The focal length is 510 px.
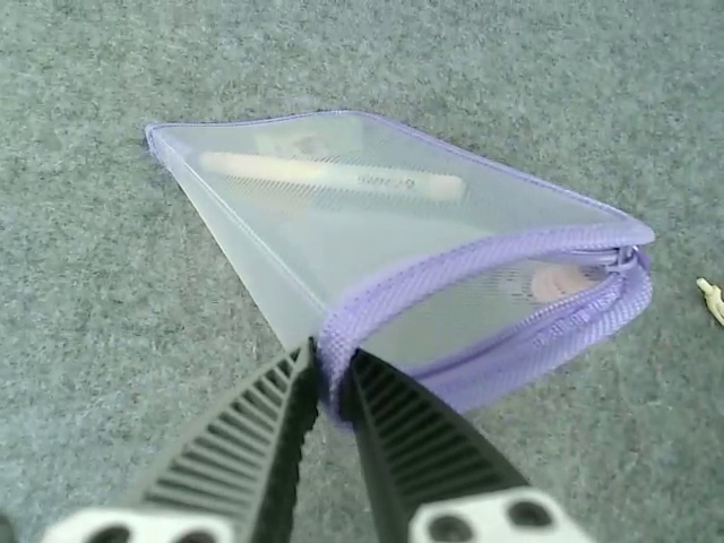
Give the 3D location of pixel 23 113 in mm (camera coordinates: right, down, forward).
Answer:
(-182, -85, 276)

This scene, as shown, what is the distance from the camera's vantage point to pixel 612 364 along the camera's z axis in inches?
13.03

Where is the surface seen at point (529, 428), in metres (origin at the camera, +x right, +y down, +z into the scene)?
(0.103, 0.095, 0.312)

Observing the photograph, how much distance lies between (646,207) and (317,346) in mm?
318

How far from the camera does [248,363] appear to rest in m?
0.28

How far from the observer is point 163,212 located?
0.28 meters

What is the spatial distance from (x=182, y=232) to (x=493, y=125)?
209 millimetres

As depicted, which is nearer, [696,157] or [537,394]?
[537,394]

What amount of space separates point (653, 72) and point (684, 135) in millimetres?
51

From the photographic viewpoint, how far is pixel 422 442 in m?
0.09

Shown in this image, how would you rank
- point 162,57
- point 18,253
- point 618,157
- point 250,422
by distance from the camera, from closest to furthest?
point 250,422 → point 18,253 → point 162,57 → point 618,157

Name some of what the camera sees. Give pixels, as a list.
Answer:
- pouch [385, 243]

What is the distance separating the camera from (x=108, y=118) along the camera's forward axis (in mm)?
285

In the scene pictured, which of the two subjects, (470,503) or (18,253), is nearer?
(470,503)

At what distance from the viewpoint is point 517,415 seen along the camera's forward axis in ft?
1.02

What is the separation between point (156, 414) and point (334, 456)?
0.320 feet

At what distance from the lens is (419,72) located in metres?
0.33

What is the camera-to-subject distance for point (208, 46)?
0.997 ft
